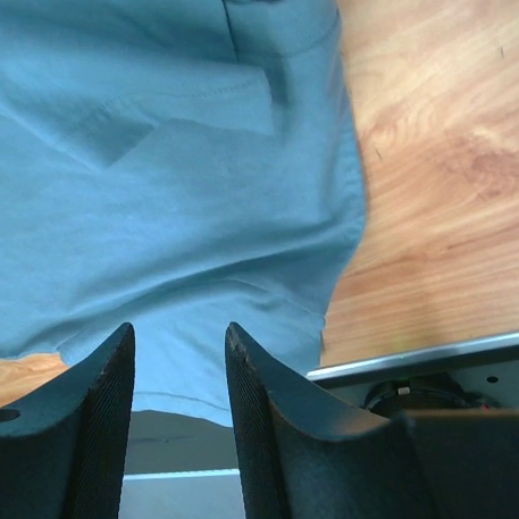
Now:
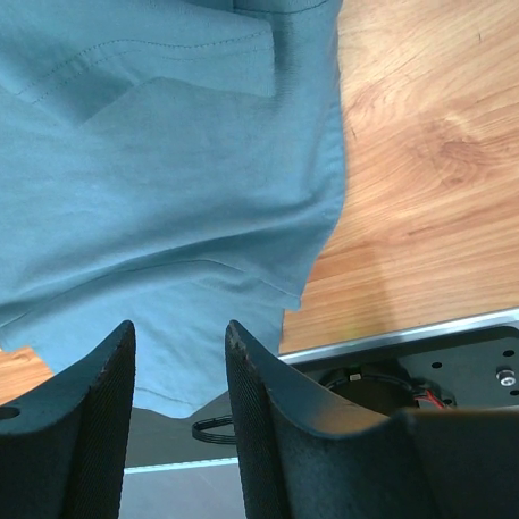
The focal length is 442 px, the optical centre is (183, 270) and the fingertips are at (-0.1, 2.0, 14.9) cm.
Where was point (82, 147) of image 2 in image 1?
[116, 182]
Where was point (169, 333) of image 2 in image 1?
[214, 347]
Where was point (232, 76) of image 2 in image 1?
[237, 118]
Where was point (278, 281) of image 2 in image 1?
[301, 300]
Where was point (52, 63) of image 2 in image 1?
[79, 117]
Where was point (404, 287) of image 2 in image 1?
[450, 301]
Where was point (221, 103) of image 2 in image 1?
[236, 137]
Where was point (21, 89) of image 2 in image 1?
[54, 142]
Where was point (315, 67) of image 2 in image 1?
[316, 103]
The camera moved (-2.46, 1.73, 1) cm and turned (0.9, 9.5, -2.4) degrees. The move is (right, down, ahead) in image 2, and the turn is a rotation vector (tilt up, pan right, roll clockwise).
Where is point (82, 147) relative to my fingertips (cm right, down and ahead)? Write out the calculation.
Same point in image 1: (116, 182)
Lens distortion: small
Corrected for the turn = (116, 182) rotated by (-0.9, -9.5, 2.4) degrees = (43, 181)
Parallax in x = 43 − 82 = -39 px
Pixels from centre = 43 − 183 = -140 px
Depth = (focal length × move right − pixels from centre × move ahead) ÷ parallax = (442 × (-2.46) − (-140) × 1) ÷ (-39) = (-1087.32 − (-140)) ÷ (-39) = -947.32 ÷ (-39) = 24.3 cm
Right of the camera = (x − centre x) × depth ÷ focal length = (82 − 183) × 24.3 ÷ 442 = -5.6 cm
Down from the camera = (y − centre y) × depth ÷ focal length = (147 − 270) × 24.3 ÷ 442 = -6.8 cm
From the fingertips = (right, down, depth) − fingertips = (-5.6, -6.8, 24.3) − (-0.1, 2.0, 14.9) = (-5.5, -8.8, 9.4) cm
Would closing now pinch that exact spot? no
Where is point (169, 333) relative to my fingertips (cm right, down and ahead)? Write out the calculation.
Same point in image 1: (214, 347)
Lens distortion: small
Corrected for the turn = (214, 347) rotated by (-0.9, -9.5, 2.4) degrees = (137, 354)
Parallax in x = 137 − 169 = -32 px
Pixels from centre = 137 − 183 = -46 px
Depth = (focal length × move right − pixels from centre × move ahead) ÷ parallax = (442 × (-2.46) − (-46) × 1) ÷ (-32) = (-1087.32 − (-46)) ÷ (-32) = -1041.32 ÷ (-32) = 32.5 cm
Right of the camera = (x − centre x) × depth ÷ focal length = (169 − 183) × 32.5 ÷ 442 = -1.0 cm
Down from the camera = (y − centre y) × depth ÷ focal length = (333 − 270) × 32.5 ÷ 442 = 4.6 cm
From the fingertips = (right, down, depth) − fingertips = (-1.0, 4.6, 32.5) − (-0.1, 2.0, 14.9) = (-0.9, 2.6, 17.6) cm
Would closing now pinch that exact spot? no
